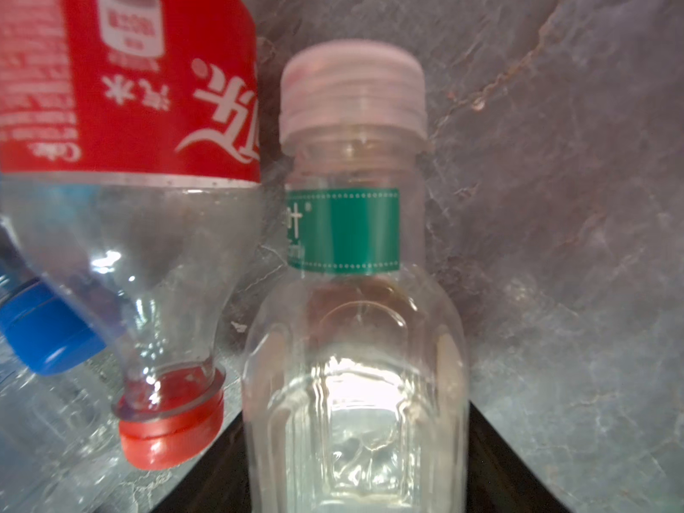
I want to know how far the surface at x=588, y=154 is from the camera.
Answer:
About 9.8 cm
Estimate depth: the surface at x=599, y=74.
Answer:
About 9.4 cm
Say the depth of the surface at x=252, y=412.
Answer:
About 8.8 cm
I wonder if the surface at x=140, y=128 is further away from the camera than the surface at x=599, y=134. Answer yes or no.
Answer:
No
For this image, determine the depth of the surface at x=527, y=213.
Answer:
About 10.4 cm
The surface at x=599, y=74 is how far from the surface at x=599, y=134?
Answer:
About 1.9 cm
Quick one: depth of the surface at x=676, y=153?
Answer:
About 9.3 cm
